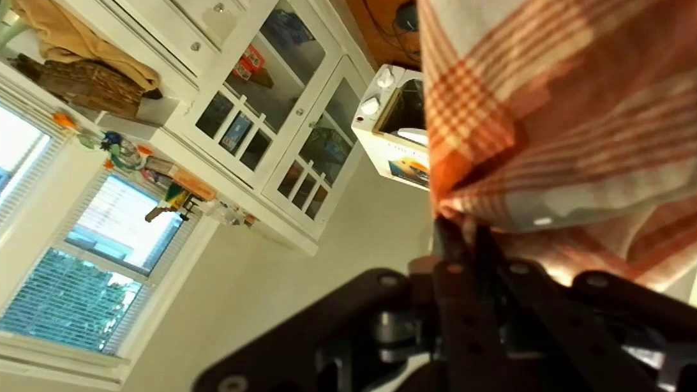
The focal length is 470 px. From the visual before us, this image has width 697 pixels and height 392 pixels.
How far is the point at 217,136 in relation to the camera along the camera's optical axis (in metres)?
2.066

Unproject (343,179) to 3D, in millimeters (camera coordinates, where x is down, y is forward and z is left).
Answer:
(-99, 2746, 29)

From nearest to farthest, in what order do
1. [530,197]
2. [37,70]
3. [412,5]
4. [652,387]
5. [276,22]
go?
[652,387] → [530,197] → [412,5] → [37,70] → [276,22]

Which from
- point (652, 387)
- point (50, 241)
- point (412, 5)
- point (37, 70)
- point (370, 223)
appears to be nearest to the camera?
point (652, 387)

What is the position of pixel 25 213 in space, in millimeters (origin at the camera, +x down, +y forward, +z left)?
(71, 1957, 1299)

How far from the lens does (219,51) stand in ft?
6.341

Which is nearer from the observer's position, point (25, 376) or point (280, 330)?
point (280, 330)

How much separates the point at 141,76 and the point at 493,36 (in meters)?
1.820

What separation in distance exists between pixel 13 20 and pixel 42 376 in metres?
1.499

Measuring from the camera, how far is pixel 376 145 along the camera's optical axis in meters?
1.028

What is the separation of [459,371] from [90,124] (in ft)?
7.360

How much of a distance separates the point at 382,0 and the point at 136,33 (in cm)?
111.8

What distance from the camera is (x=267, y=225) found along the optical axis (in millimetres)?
2376

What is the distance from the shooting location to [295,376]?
88mm

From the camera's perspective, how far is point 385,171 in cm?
113.1

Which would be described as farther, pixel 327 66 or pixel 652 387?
pixel 327 66

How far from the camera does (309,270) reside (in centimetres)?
262.2

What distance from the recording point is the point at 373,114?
3.335 ft

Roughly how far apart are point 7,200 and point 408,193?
5.878 feet

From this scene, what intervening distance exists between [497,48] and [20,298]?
8.124 ft

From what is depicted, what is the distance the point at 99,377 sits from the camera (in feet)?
7.619

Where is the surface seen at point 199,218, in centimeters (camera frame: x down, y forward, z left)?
(12.1, 261.8, 81.6)

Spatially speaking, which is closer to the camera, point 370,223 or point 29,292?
point 29,292
